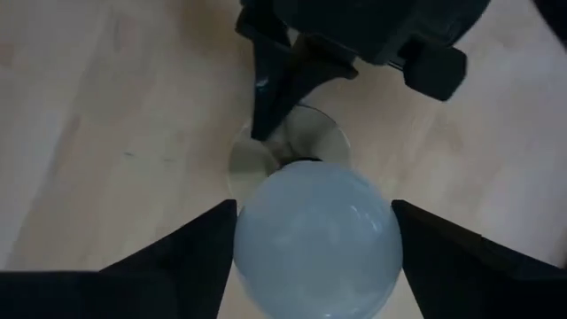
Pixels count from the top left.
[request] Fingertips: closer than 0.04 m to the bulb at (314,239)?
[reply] Yes.
